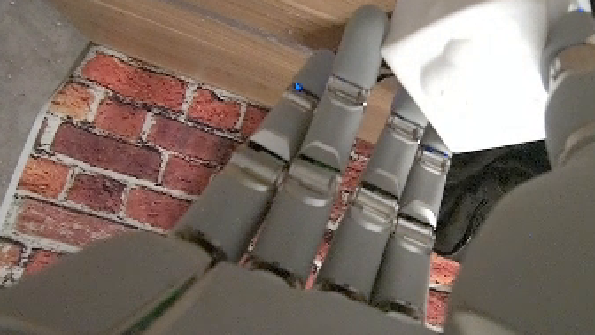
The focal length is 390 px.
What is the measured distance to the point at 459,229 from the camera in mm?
348

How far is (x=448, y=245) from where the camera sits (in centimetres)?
36.5

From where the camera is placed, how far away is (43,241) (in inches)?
31.92

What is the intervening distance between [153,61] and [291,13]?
420mm

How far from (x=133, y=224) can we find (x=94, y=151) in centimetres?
14.2

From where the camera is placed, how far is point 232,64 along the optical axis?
69.6cm

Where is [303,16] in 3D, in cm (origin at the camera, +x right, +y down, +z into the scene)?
(1.2, -16.3, 48.5)

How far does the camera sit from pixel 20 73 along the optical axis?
2.494 feet

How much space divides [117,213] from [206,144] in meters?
0.20

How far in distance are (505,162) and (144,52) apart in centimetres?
69.0

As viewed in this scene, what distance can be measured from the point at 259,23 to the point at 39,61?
0.45 metres

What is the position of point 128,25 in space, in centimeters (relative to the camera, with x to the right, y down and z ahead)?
(-25.3, -20.3, 71.4)

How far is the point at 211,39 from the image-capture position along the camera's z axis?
64.1 centimetres

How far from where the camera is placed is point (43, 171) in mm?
823

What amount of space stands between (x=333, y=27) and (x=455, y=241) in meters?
0.27

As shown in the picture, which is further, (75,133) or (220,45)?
(75,133)

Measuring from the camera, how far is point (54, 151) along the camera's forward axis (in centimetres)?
82.9

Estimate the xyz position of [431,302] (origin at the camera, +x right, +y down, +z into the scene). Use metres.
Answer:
(0.261, 0.244, 0.719)

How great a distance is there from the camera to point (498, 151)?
0.29 metres
